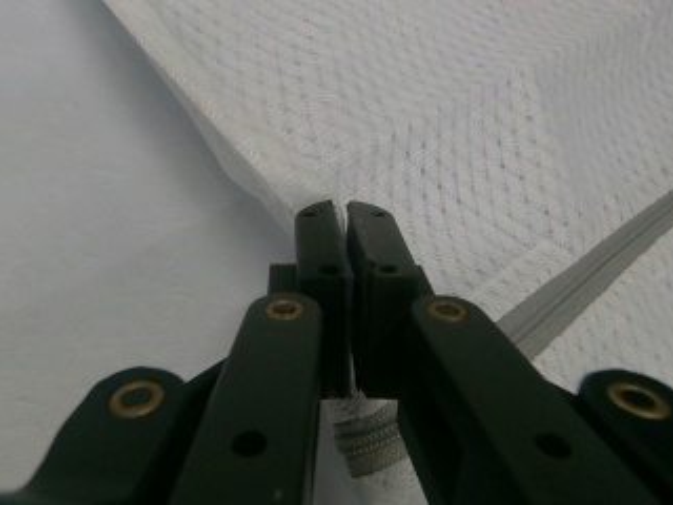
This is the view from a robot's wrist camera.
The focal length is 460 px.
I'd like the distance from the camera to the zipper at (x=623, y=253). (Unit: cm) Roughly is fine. roughly 17 centimeters
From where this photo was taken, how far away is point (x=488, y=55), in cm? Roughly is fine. roughly 17 centimeters
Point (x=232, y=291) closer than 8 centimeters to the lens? no
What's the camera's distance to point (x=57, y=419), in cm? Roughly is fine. roughly 10 centimeters
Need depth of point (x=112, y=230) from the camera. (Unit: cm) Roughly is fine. roughly 11 centimeters
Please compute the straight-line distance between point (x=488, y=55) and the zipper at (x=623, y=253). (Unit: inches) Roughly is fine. roughly 3 inches
